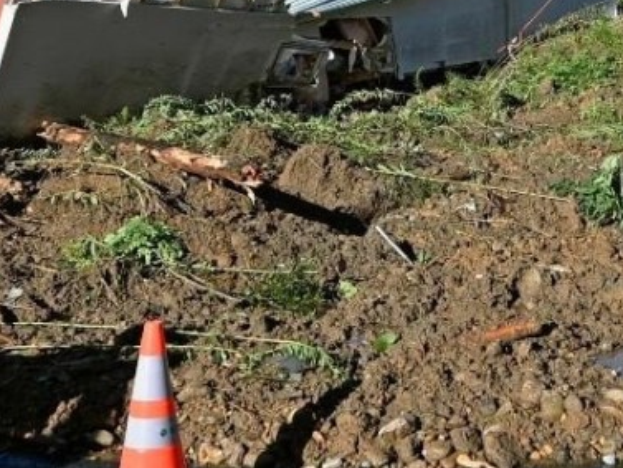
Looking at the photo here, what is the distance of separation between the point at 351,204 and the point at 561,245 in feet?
4.89

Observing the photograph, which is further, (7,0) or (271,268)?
(7,0)

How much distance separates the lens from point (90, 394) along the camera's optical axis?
6761mm

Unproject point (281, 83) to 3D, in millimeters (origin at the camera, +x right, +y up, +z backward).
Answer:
(-296, 1493, -14078)

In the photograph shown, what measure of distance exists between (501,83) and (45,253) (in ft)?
24.0

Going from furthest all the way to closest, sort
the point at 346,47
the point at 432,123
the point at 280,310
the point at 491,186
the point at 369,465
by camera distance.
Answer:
the point at 346,47
the point at 432,123
the point at 491,186
the point at 280,310
the point at 369,465

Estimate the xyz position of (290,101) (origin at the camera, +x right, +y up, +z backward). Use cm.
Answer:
(-21, 130, -1398)

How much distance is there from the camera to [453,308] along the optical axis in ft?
25.6

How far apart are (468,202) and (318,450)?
12.0 ft

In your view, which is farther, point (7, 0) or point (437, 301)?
point (7, 0)

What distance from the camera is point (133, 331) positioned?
7.57 m

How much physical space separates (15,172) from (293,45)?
466 centimetres

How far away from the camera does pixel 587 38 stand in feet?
55.3

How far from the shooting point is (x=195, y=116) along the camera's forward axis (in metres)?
12.0

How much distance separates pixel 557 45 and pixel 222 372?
428 inches

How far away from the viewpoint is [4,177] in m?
9.88

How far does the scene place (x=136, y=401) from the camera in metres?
5.26

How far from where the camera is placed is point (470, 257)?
8.71m

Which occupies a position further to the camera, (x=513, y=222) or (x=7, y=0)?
(x=7, y=0)

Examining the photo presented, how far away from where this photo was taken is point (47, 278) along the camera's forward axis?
835 cm

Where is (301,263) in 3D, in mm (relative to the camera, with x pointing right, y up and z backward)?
(-60, -179, -8554)

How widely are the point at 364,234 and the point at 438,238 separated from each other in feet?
2.04

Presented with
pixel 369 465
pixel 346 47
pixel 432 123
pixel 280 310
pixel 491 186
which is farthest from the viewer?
pixel 346 47
